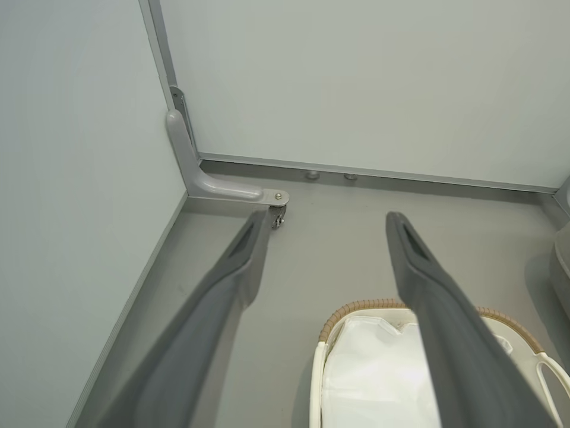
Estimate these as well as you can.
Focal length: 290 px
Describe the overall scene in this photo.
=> Two dark grey gripper fingers reach over a plain grey surface bordered by pale panels, with a grey L-shaped bracket in the corner. Near the bottom is a cream-white container with a brown ribbed trim along its far edge and something white inside.
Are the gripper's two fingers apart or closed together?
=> The two fingers are apart, with a clear gap between them.
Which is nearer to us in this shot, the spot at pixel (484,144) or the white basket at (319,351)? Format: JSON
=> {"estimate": "white basket at (319,351)"}
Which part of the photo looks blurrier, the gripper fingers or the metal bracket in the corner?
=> The gripper fingers
